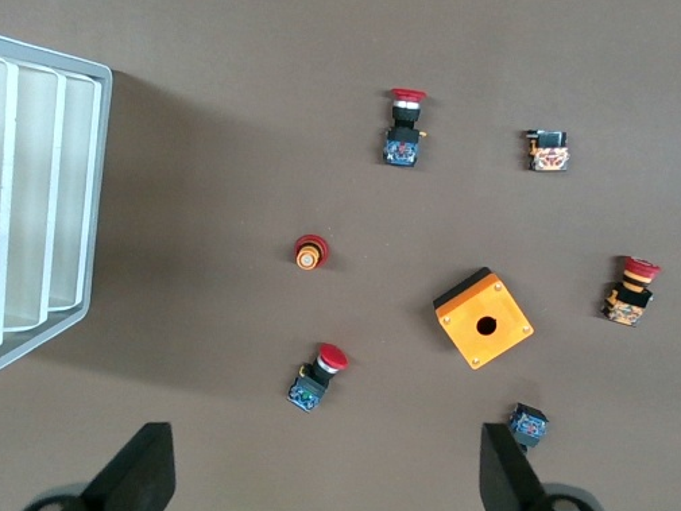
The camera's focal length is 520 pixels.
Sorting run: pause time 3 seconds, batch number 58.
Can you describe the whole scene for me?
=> Several small switch-like parts, some with red caps, are scattered on a plain grey-brown surface around an orange and black box. Part of a pale divided tray shows at the left edge. Two dark gripper fingers reach in from the bottom.
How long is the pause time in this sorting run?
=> 3 seconds
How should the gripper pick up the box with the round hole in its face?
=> Close the fingers on two opposite sides of the box, turning the gripper to match its angle.
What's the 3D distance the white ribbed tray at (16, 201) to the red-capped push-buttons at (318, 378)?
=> Roughly 35.7 cm.
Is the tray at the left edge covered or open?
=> Open, with no cover
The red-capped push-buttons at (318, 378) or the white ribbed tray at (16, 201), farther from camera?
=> The red-capped push-buttons.
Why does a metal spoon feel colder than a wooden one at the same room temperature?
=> Metal conducts heat away from your hand faster than wood does.
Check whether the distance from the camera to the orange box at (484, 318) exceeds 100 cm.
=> No.
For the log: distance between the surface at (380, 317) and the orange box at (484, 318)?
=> Roughly 12.5 cm.
